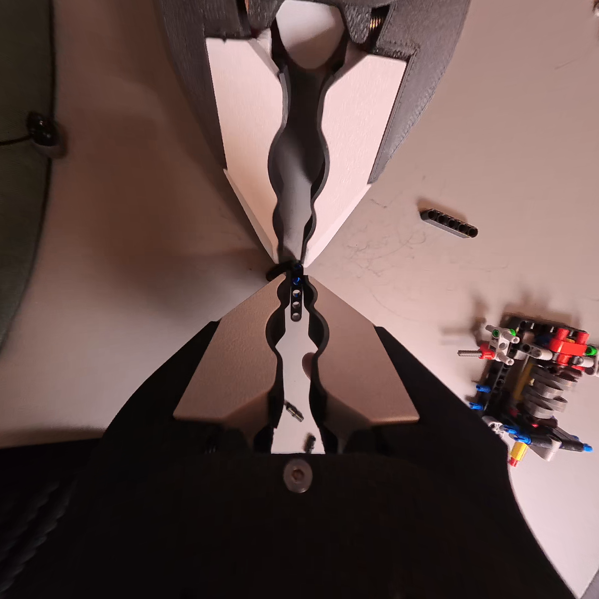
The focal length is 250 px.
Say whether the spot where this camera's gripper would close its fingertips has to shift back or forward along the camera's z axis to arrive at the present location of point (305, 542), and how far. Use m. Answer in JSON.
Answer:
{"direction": "back", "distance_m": 0.111}

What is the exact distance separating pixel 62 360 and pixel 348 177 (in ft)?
0.75

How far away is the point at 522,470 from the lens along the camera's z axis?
0.727 feet

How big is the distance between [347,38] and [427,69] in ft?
0.10

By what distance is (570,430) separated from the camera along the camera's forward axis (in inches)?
8.50

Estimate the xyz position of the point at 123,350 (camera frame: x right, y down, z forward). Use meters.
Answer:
(-0.128, 0.037, 0.183)

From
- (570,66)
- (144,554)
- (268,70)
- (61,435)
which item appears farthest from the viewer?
(61,435)

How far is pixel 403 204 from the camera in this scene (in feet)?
0.57

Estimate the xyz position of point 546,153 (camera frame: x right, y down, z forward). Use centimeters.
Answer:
(16.8, -10.0, 17.1)

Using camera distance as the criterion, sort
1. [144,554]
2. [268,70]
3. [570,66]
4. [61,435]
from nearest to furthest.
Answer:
[144,554], [268,70], [570,66], [61,435]

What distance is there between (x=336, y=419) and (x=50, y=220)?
0.21 metres

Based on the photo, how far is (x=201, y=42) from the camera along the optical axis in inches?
3.15

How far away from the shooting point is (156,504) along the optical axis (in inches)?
1.79

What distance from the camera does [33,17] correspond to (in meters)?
0.13

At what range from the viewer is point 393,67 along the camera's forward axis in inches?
3.26

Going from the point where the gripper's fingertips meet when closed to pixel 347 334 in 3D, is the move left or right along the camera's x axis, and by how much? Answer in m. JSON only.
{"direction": "right", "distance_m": 0.017}

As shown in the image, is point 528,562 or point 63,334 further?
point 63,334

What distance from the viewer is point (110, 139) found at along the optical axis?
0.514 ft

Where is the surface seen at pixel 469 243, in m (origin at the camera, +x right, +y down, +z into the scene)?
(0.122, -0.041, 0.181)

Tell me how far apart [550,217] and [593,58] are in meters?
0.10

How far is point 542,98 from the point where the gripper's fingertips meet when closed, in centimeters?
19.7

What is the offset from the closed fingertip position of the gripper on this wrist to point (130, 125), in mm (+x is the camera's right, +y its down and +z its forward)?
(-105, -93, 3)

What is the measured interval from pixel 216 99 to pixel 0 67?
13.1cm

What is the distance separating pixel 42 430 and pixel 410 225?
0.31 meters

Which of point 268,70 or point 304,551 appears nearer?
point 304,551

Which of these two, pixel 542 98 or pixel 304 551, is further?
pixel 542 98

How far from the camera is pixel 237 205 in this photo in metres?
0.17
